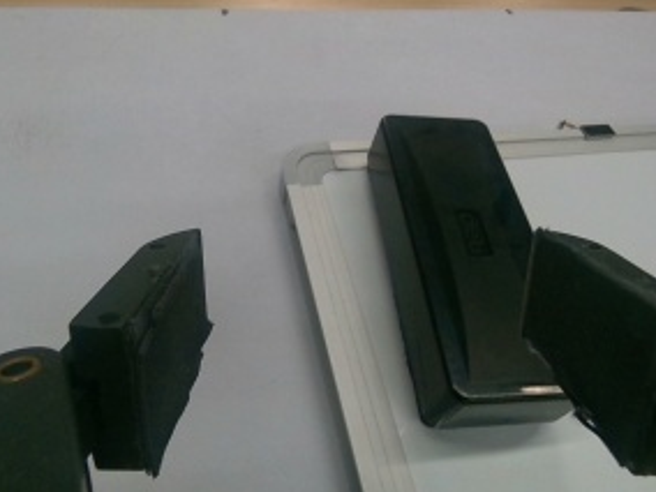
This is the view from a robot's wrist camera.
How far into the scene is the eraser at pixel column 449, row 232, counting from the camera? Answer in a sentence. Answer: The eraser at pixel column 449, row 232 has a depth from the camera of 18.3 cm.
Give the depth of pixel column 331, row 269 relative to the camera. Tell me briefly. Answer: The scene depth at pixel column 331, row 269 is 20.0 cm.
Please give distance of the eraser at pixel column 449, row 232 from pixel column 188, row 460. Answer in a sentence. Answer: The estimated distance from pixel column 188, row 460 to the eraser at pixel column 449, row 232 is 11.8 cm.
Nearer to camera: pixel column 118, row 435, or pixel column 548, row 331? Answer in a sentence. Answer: Pixel column 118, row 435 and pixel column 548, row 331 differ in depth, and the closer of them is pixel column 118, row 435.
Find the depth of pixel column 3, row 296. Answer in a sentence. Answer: The distance from the camera to pixel column 3, row 296 is 18.1 cm.
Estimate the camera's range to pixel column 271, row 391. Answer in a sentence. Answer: Along the camera's viewing axis, pixel column 271, row 391 is 17.6 cm out.
